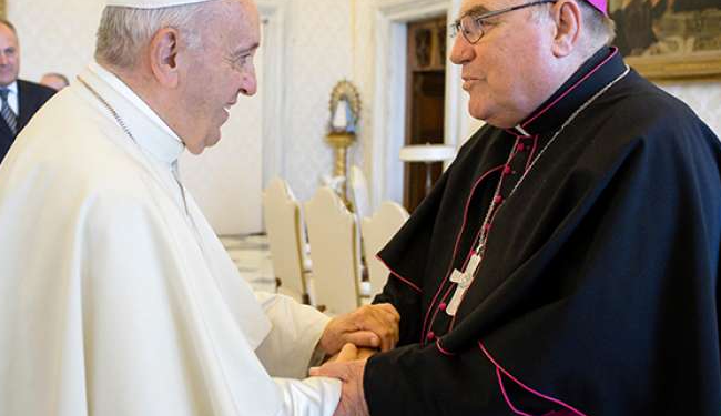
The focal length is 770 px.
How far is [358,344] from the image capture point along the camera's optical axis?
1.94 m

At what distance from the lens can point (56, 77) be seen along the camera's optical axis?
6.80 meters

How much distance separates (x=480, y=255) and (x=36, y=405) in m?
0.95

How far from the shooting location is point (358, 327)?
200cm

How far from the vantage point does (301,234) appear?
15.4 feet

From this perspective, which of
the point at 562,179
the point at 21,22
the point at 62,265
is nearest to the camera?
the point at 62,265

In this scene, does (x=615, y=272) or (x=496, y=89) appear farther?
(x=496, y=89)

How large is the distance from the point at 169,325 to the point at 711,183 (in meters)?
1.04

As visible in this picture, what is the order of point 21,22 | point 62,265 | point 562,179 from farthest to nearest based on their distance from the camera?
point 21,22
point 562,179
point 62,265

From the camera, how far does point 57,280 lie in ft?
4.27

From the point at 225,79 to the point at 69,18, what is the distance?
746 centimetres

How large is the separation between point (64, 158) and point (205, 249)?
425 millimetres

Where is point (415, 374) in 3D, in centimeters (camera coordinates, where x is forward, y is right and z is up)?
(156, 11, -34)

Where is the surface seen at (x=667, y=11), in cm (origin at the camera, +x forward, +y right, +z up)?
(523, 210, 134)

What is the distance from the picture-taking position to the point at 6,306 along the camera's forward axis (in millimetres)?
1348

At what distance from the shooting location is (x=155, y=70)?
57.7 inches

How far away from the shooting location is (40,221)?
52.2 inches

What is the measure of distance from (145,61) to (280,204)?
3.37 metres

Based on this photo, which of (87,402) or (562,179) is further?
(562,179)

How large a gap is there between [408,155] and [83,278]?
20.3 ft

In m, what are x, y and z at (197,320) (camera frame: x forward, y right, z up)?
(1.32, -0.28, -0.19)

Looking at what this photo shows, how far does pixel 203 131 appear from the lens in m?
1.56

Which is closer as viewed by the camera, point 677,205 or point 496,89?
point 677,205
